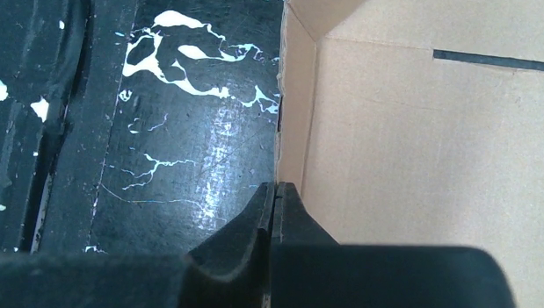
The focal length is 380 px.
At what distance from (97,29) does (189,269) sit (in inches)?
8.35

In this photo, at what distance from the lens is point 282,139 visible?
18.2cm

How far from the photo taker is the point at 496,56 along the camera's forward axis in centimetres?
18.4

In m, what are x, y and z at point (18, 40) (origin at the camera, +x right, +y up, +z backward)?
(-0.138, 0.062, -0.215)

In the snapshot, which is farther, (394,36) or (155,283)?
(394,36)

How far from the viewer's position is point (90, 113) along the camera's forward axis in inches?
8.44

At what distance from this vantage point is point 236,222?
10.2 cm

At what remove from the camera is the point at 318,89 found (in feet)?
0.636

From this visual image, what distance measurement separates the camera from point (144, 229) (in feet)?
0.686

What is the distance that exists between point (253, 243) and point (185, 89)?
13.6cm

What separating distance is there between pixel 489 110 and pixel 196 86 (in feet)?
0.497

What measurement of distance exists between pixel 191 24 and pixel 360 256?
0.632 ft

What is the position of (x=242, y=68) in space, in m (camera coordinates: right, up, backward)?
(-0.015, 0.045, -0.200)

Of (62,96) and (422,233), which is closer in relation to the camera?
(422,233)

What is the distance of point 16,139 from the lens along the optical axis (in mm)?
218

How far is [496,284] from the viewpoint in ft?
0.101

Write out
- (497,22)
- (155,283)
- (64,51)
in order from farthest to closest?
(64,51) > (497,22) > (155,283)

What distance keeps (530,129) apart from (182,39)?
186mm

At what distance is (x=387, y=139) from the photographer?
0.192 meters

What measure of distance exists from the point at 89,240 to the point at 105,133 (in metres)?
0.059

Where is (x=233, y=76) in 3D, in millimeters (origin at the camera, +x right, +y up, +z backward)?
(-20, 41, -201)

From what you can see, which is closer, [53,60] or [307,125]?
[307,125]

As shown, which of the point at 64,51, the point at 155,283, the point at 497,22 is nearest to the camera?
the point at 155,283
